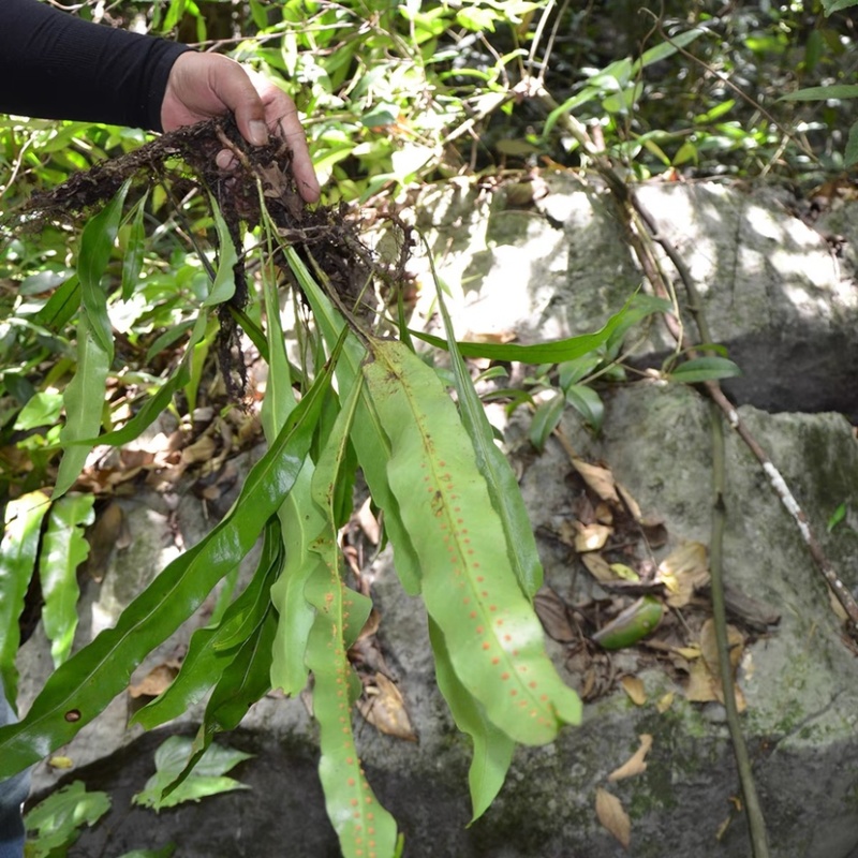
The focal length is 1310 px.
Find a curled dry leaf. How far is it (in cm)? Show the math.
Location: (710, 667)
Opposite edges: (708, 701), (713, 621)
Span in pixels = sqrt((713 - 708)^2 + (701 - 621)^2) = 80 px
Real span: about 7.7 cm
Distance from the camera = focal length * real span / span in pixels = 1310 * 7.7 / 80 = 126.1 cm
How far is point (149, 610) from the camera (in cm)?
85.8
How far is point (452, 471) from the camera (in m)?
0.798
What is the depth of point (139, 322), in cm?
157.4
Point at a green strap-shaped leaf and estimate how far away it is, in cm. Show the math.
Location: (290, 517)
Opposite edges: (264, 260), (299, 691)
Span in pixels = sqrt((299 - 264)^2 + (691 - 260)^2) = 432 px
Real span: about 28.2 cm
Distance from the camera = focal length * real span / span in pixels = 1310 * 28.2 / 432 = 85.5 cm
